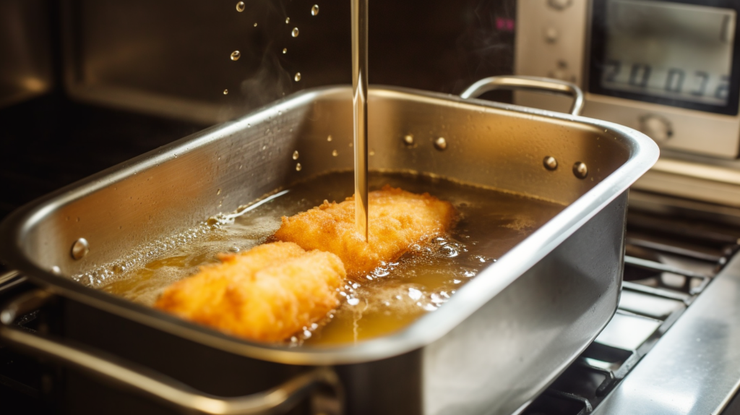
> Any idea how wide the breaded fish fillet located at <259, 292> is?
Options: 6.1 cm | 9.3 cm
6.1 cm
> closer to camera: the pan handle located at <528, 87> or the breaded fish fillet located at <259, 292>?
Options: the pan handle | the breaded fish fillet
the breaded fish fillet
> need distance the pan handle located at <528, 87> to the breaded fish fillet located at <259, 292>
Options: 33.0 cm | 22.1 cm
33.0 cm
